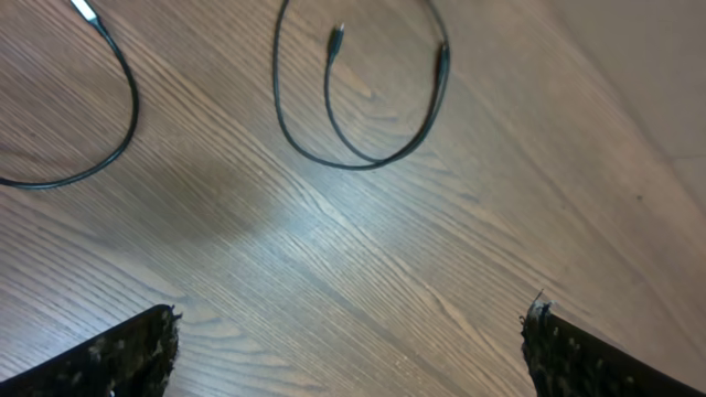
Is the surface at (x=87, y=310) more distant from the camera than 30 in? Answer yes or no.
no
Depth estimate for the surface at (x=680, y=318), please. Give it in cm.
56.2 cm
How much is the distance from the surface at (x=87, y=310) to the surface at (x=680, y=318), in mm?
802 mm
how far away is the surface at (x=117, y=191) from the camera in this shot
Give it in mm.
327 mm
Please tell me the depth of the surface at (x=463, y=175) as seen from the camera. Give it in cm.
43.2 cm
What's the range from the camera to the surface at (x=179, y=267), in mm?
346 mm
